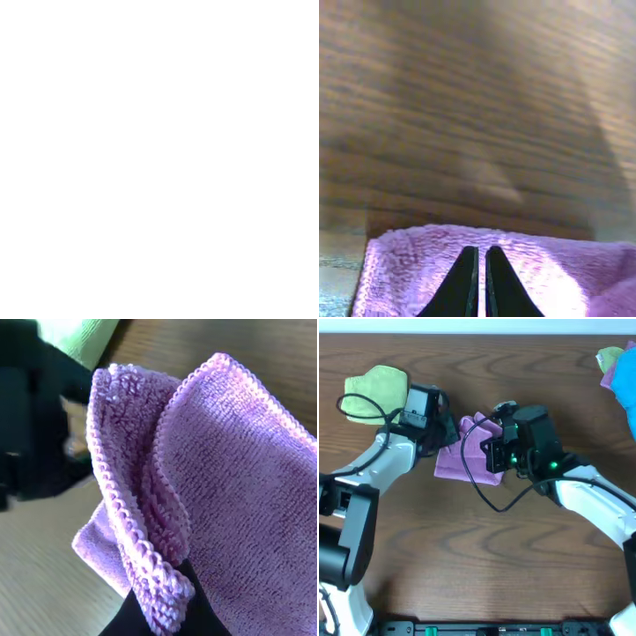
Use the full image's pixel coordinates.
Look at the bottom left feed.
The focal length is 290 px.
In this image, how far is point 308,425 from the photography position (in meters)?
0.18

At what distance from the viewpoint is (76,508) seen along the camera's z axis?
0.25 meters

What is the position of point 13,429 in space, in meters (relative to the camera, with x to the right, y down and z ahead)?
(-0.048, -0.016, 0.095)

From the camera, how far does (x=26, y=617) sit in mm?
239

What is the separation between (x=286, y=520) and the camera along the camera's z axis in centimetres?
13.9

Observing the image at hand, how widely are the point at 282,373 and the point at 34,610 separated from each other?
268mm

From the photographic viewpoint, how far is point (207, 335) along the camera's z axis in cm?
23.9

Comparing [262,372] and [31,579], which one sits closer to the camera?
[262,372]

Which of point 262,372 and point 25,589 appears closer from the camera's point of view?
point 262,372

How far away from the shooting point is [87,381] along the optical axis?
0.435ft

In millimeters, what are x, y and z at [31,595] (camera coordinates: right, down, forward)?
(-107, 99, 243)

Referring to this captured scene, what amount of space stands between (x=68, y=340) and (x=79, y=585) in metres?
0.21

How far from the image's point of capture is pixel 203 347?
9.34 inches

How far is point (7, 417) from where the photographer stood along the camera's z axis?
9.3 cm

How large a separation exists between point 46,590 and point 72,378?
0.18 m

